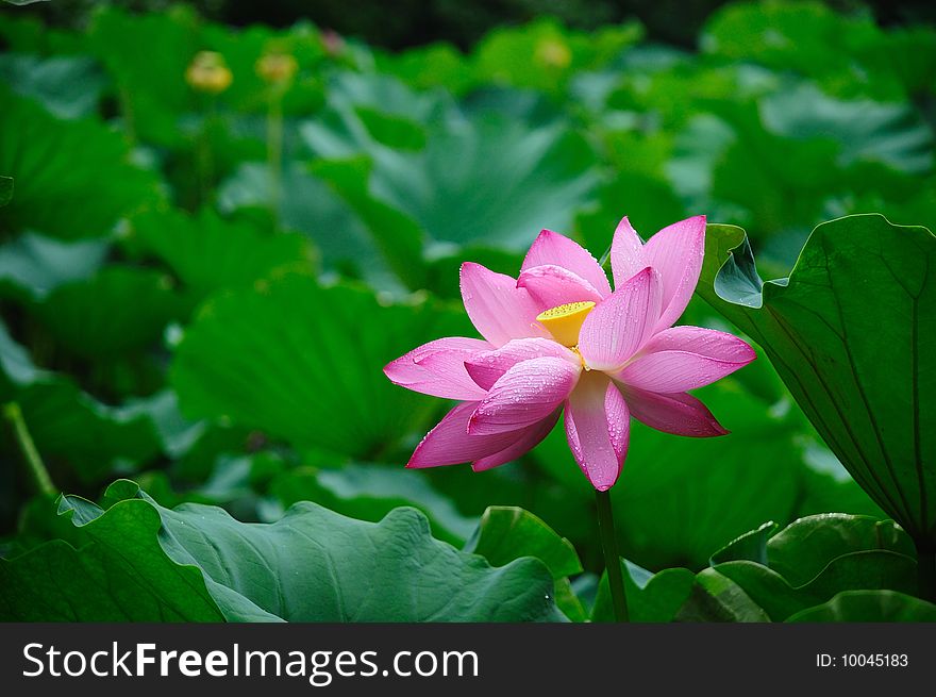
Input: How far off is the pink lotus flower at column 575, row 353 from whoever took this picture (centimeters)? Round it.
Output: About 84 centimeters.
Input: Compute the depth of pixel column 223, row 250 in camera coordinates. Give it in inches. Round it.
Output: About 92 inches.
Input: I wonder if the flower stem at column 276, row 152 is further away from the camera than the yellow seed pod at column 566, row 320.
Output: Yes.
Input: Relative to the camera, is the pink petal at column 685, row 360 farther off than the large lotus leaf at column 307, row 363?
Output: No.
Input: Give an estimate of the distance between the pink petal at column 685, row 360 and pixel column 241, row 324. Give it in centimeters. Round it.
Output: About 107 centimeters.
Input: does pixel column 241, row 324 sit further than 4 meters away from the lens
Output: No.
